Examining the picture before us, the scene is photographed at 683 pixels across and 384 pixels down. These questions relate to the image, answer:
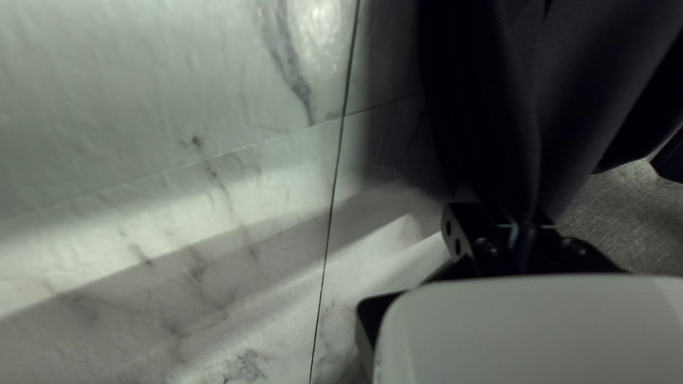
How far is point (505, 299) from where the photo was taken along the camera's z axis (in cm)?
7.5

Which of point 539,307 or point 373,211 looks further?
point 373,211

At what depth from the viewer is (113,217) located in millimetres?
101

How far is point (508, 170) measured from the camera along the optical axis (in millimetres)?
128

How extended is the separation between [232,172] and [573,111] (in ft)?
0.41

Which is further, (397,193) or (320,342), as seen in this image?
(320,342)

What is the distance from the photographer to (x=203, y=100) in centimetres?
9.4

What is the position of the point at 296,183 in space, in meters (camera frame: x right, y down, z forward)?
(-0.012, -0.004, 0.134)

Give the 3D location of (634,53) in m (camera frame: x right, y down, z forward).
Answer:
(0.107, -0.050, 0.132)

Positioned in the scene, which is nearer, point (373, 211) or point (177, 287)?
point (177, 287)

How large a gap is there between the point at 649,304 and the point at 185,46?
4.31 inches

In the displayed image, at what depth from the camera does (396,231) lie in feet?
0.68

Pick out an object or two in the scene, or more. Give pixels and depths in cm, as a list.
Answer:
- shirt [504,121]: 11.6 cm

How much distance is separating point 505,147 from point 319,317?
15.2 centimetres

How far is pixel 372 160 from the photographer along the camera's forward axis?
0.15 m

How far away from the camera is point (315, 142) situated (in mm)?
126

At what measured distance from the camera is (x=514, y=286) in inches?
3.09

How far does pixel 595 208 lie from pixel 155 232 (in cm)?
33.5
